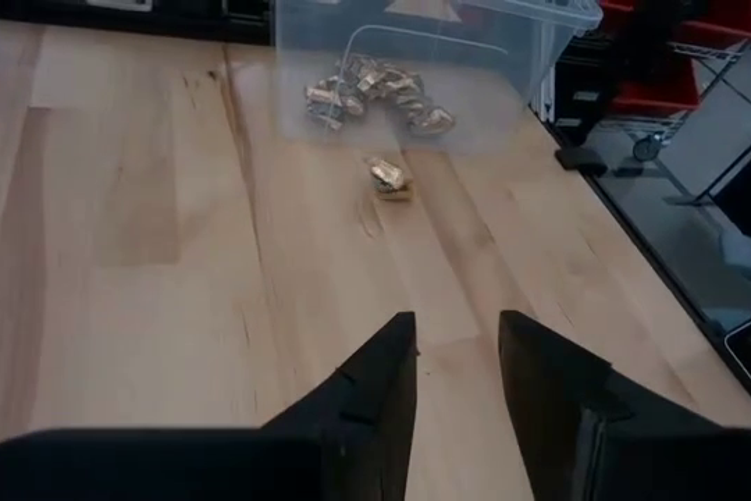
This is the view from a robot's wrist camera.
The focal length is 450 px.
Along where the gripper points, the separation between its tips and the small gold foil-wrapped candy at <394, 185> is 0.25 metres.
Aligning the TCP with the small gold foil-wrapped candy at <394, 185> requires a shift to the left.
